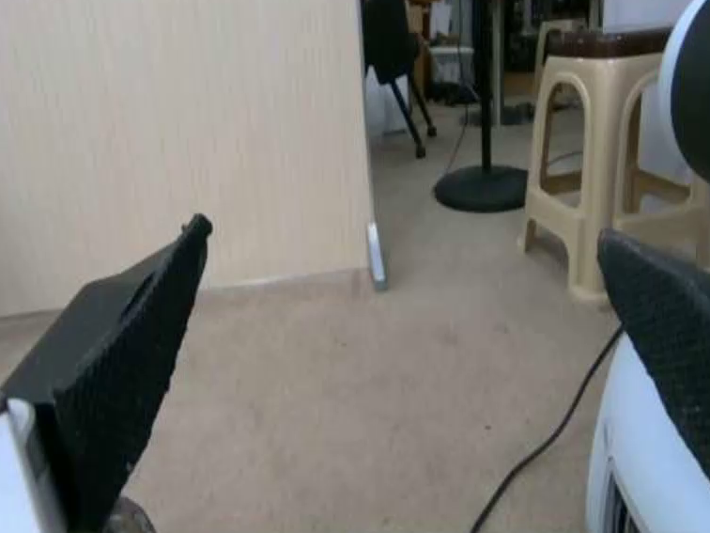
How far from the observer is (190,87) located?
1.230m

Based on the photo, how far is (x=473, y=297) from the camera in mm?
1180

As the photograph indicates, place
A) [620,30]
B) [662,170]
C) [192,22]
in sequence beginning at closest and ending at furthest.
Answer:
[620,30] → [192,22] → [662,170]

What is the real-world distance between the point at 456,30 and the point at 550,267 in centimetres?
308.1

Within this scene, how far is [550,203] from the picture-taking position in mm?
1206

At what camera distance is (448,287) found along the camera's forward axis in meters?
1.242

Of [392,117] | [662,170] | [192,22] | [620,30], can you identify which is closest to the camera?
[620,30]

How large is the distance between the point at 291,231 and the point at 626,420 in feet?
3.313

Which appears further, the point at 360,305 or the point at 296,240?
the point at 296,240

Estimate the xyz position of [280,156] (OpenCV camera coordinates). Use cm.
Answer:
(-20.5, -23.0, 128.4)

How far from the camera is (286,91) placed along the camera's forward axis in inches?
48.93

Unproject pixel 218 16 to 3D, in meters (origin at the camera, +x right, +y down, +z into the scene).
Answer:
(-0.352, -0.486, 1.188)

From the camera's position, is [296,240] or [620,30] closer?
[620,30]

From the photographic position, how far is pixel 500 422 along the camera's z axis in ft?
2.661

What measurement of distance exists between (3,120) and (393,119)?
2147 mm

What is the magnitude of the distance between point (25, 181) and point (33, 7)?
34.5 centimetres

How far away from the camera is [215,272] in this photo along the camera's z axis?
4.455 ft

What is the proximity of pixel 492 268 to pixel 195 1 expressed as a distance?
96.0 centimetres

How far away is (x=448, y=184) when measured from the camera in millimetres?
1853

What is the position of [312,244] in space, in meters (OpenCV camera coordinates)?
(-0.122, -0.048, 1.354)

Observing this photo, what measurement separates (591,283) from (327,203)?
714 millimetres

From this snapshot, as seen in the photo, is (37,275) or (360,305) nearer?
(360,305)

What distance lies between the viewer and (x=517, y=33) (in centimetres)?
443.7
